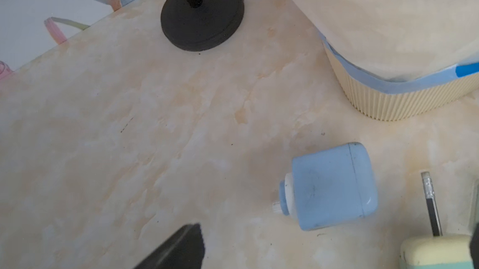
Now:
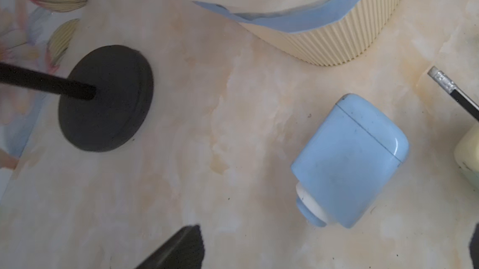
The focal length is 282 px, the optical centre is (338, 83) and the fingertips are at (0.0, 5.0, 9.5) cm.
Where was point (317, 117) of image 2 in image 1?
[327, 139]
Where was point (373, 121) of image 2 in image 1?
[363, 174]
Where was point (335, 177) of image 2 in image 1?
[316, 189]
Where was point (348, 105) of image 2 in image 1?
[355, 150]
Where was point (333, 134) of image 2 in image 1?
[333, 160]
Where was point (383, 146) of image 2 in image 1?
[359, 195]
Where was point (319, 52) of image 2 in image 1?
[359, 99]
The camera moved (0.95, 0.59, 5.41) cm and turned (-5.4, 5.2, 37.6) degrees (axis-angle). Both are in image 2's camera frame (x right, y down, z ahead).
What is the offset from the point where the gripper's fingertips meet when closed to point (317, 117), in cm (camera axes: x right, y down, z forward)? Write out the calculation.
In image 1: (327, 139)
Lens distortion: small, but non-square pixels can throw off triangulation
Estimated depth ~ 26.0 cm
Right of the camera = (x - centre x) * depth / focal length = (317 - 338) * 26.0 / 282 = -1.9 cm
Down from the camera = (y - centre y) * depth / focal length = (117 - 83) * 26.0 / 282 = 3.1 cm
From the fingertips = (right, down, depth) - fingertips = (-1.9, 3.1, 26.0) - (0.0, 5.0, 9.5) = (-1.9, -1.9, 16.5) cm
Between the fingers? no
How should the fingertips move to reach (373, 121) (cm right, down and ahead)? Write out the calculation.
In image 1: (363, 174)
Lens distortion: small
Without the rotation = (363, 174) rotated by (5.4, -5.2, -37.6) degrees = (379, 122)
Shift in x = 379 - 373 = 6 px, too small to triangulate
Estimated depth ~ 16.9 cm
Right of the camera = (x - centre x) * depth / focal length = (373 - 338) * 16.9 / 282 = 2.1 cm
Down from the camera = (y - centre y) * depth / focal length = (121 - 83) * 16.9 / 282 = 2.3 cm
From the fingertips = (right, down, depth) - fingertips = (2.1, 2.3, 16.9) - (0.0, 5.0, 9.5) = (2.1, -2.7, 7.4) cm
Between the fingers? no
